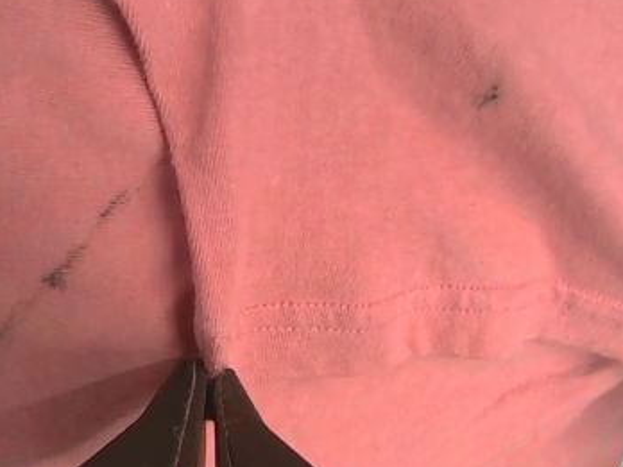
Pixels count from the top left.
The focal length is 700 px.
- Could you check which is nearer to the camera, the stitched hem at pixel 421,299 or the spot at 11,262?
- the spot at 11,262
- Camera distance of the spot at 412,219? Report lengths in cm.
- I'd say 16.7cm.
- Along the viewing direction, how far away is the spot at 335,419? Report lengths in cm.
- 18.6cm.
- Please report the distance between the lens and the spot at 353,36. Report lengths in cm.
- Looks like 14.3cm.
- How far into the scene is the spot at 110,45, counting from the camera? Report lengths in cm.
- That's 11.3cm.
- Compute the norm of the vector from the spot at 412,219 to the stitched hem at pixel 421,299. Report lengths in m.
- 0.021m
